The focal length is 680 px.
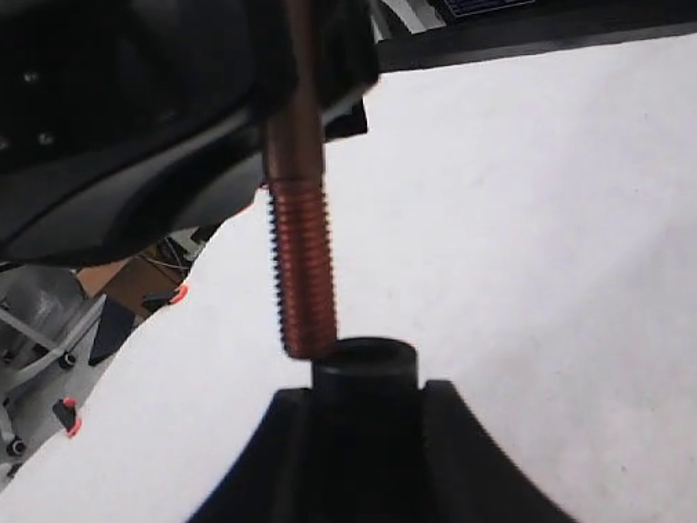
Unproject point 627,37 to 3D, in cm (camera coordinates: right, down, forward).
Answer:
(21.2, -17.0, 51.2)

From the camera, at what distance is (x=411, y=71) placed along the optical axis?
72.3 cm

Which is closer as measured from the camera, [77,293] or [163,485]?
[163,485]

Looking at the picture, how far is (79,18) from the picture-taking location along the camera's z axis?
0.371 ft

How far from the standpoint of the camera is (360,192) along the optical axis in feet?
2.03

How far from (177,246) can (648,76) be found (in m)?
2.42

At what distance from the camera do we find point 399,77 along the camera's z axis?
28.89 inches

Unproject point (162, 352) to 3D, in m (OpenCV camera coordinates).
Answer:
(-0.181, 0.088, 0.667)

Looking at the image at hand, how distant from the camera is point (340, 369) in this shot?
105mm

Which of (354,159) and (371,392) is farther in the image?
(354,159)

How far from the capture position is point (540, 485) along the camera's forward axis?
321mm

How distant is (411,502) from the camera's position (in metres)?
0.11

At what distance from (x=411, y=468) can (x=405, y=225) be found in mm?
435

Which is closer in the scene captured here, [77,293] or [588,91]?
[588,91]

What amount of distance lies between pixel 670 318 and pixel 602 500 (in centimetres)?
9.6

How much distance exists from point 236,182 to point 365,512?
75 mm

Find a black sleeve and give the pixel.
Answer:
[363, 469]

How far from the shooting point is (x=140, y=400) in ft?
2.08
